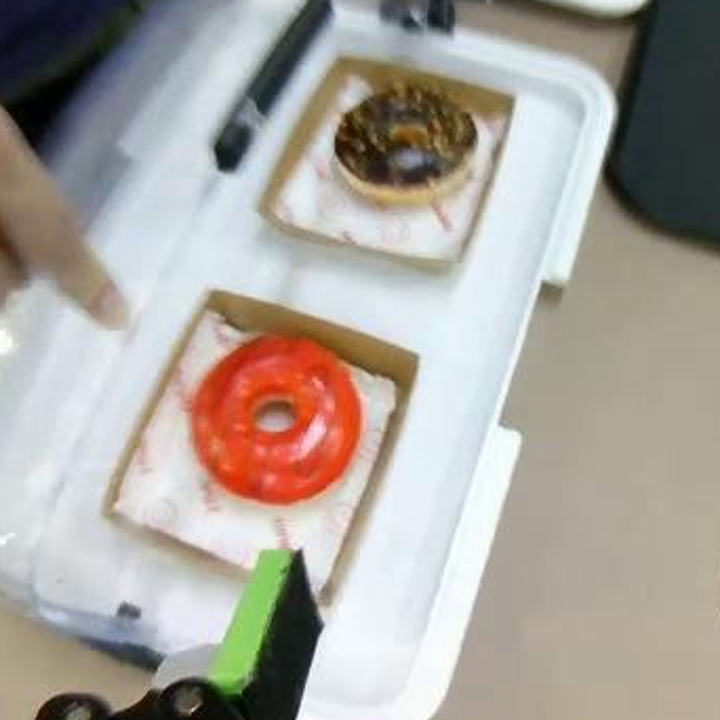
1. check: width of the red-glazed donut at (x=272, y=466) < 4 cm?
No.
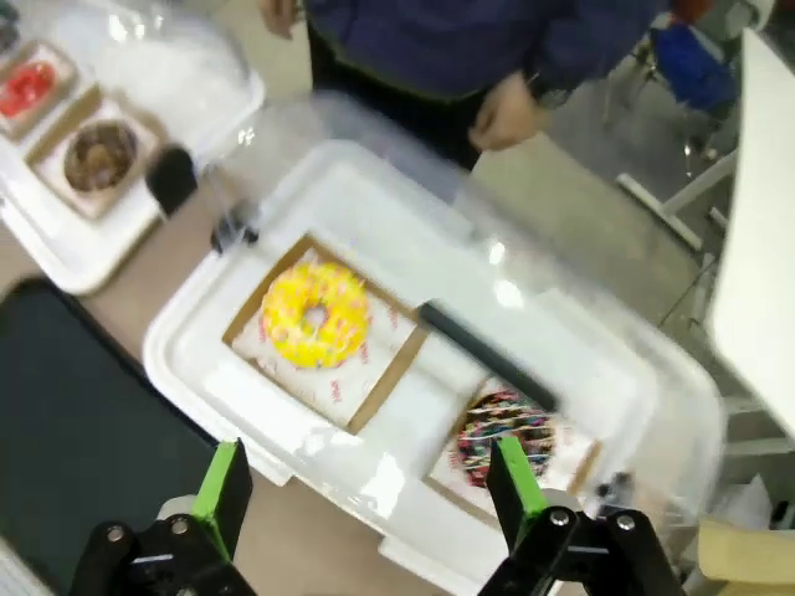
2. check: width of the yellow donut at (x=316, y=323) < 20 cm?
Yes.
